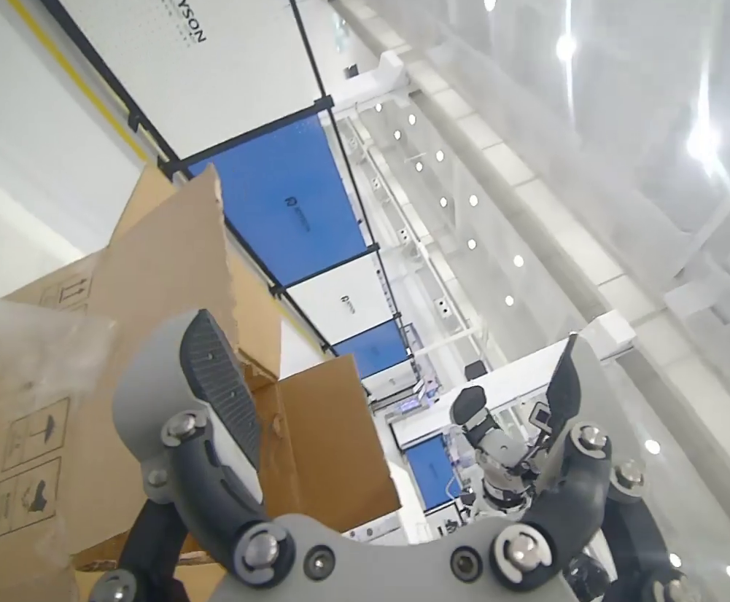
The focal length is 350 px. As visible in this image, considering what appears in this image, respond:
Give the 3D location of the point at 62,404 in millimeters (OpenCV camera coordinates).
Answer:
(-176, 60, 204)

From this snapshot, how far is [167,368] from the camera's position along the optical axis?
82mm

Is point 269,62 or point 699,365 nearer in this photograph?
point 269,62

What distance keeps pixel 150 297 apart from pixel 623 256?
25.815ft

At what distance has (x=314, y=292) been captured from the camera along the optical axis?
3844 mm

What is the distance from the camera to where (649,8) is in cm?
408.1

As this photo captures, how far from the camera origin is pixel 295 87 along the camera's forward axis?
2222mm

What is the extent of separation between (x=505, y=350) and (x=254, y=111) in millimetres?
7524

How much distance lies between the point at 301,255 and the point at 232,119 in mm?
1334

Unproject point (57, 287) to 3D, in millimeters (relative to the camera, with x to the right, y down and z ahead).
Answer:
(-239, -11, 278)

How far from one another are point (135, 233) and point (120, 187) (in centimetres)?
192.6

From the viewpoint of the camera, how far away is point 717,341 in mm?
5326

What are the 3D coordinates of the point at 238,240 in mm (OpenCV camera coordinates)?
(-1056, -503, 3008)

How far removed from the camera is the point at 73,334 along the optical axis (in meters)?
0.223

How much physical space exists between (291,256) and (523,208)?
5.656 m

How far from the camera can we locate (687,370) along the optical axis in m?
5.315

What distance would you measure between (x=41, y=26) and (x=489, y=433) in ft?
8.211

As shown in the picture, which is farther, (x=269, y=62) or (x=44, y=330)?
(x=269, y=62)

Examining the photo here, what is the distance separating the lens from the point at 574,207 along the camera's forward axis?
678.0 centimetres

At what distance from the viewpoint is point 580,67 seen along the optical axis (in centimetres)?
542.1

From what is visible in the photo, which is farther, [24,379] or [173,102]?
[173,102]

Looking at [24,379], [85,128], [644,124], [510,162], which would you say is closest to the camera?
[24,379]

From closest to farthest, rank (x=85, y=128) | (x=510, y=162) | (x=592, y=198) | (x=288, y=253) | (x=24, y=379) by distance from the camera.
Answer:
(x=24, y=379) → (x=85, y=128) → (x=288, y=253) → (x=592, y=198) → (x=510, y=162)
